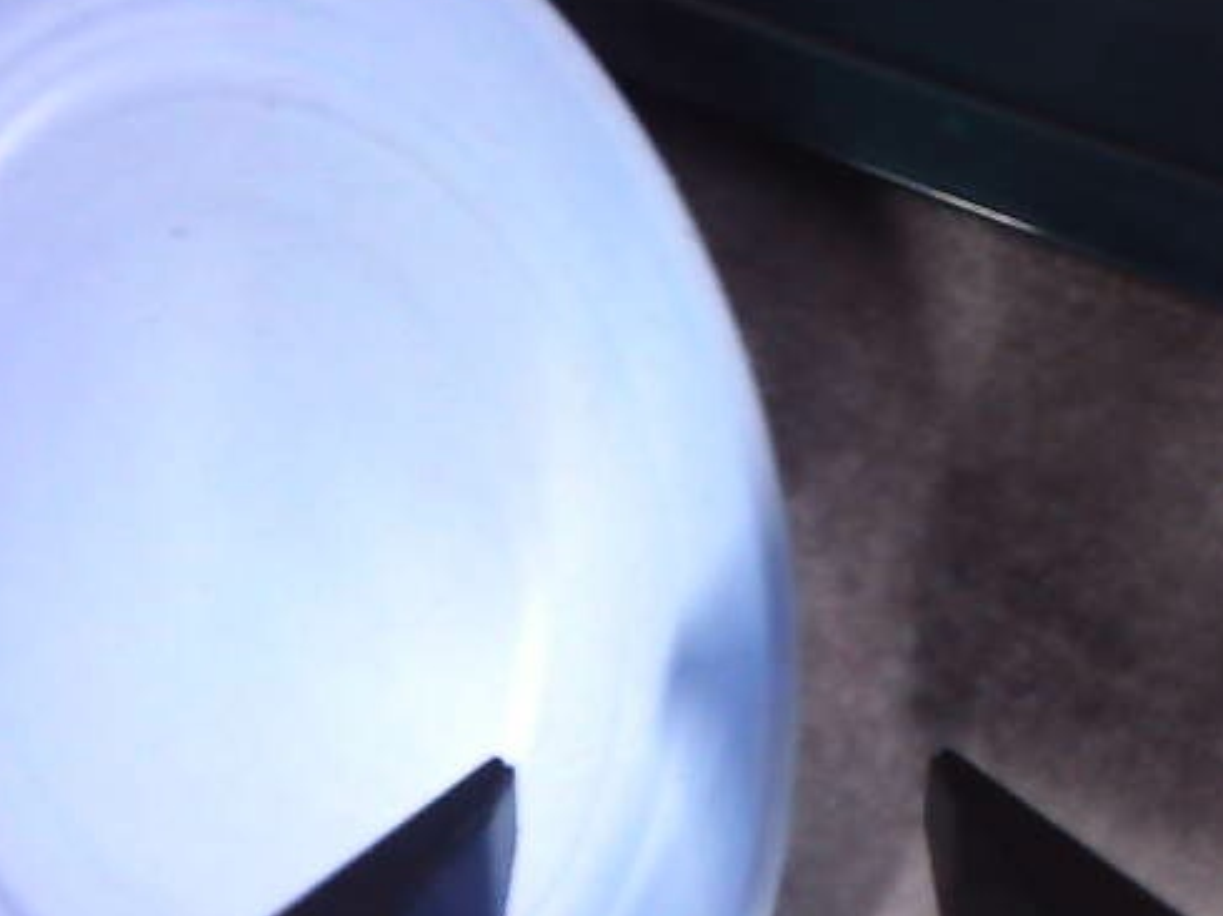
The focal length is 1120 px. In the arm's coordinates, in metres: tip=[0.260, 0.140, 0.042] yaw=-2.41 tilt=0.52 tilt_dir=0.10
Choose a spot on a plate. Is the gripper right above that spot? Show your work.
Plate: at (336, 461)
Going straight down, the gripper lands at: (735, 782)
Error right in the image ≈ -0.063 m
Error up in the image ≈ 0.034 m
Image right, in the arm's axes = (cos(yaw), sin(yaw)) = (cos(-2.41), sin(-2.41)) = (-0.744, -0.668)
Image up, in the arm's axes = (-sin(yaw), cos(yaw)) = (0.668, -0.744)
Move = error right * image right + error up * image up = -0.063 * (-0.744, -0.668) + 0.034 * (0.668, -0.744) = (0.070, 0.017) m
New position = tip + move = (0.260, 0.140) + (0.070, 0.017) = (0.330, 0.157) m
Distance to move = sqrt(0.070^2 + 0.017^2) = 0.072 m
Lined up (within 0.02 m)? 0.072 >= 0.02, so no
